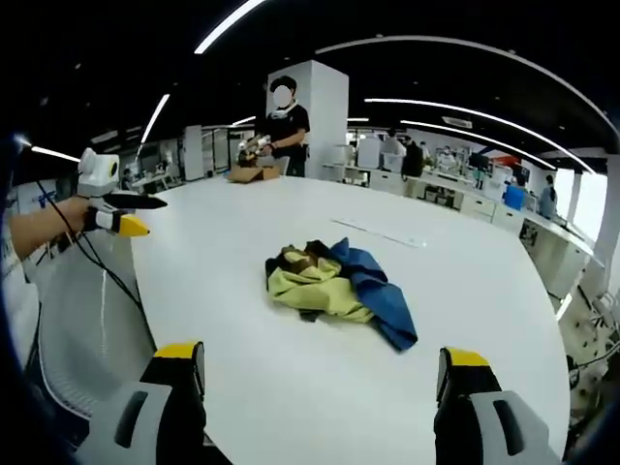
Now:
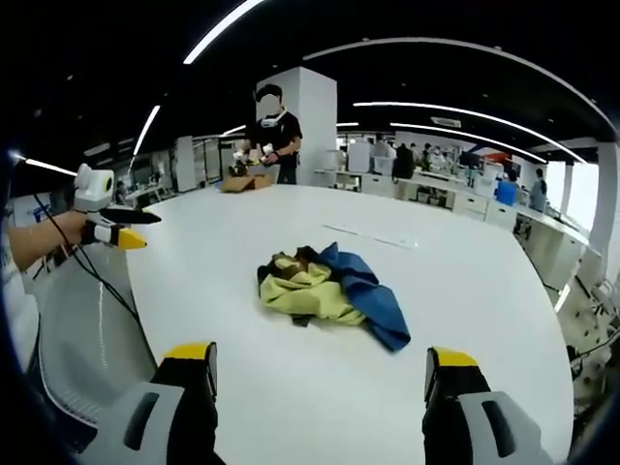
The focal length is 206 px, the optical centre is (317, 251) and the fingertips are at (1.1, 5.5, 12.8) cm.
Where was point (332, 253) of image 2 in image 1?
[343, 249]
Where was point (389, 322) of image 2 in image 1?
[397, 321]
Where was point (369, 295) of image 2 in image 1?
[378, 293]
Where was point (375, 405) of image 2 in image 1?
[380, 404]
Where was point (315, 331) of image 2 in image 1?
[323, 327]
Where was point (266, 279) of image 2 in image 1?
[275, 272]
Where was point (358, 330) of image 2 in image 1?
[366, 328]
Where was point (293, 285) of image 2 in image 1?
[302, 279]
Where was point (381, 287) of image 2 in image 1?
[390, 285]
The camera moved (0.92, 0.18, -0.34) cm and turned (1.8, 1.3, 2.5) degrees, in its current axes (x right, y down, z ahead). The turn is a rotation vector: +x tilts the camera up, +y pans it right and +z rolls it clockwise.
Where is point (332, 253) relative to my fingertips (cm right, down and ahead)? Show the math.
In image 1: (343, 249)
Lens distortion: small
Corrected for the turn = (343, 249) rotated by (-1.8, -1.3, -2.5) degrees = (338, 254)
Shift in x = 338 − 332 = 6 px, too small to triangulate
Depth by eye ≈ 34.0 cm
Right of the camera ≈ 2.4 cm
Down from the camera ≈ 0.5 cm
From the fingertips = (right, down, depth) − fingertips = (2.4, 0.5, 34.0) − (1.1, 5.5, 12.8) = (1.3, -5.0, 21.2) cm
Between the fingers? no
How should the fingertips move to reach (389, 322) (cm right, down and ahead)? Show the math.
In image 1: (397, 321)
Lens distortion: small
Corrected for the turn = (397, 321) rotated by (-1.8, -1.3, -2.5) degrees = (396, 324)
Shift in x = 396 − 389 = 7 px, too small to triangulate
Depth by eye ≈ 25.7 cm
Right of the camera ≈ 9.8 cm
Down from the camera ≈ 9.7 cm
From the fingertips = (right, down, depth) − fingertips = (9.8, 9.7, 25.7) − (1.1, 5.5, 12.8) = (8.7, 4.2, 12.9) cm
Between the fingers? no
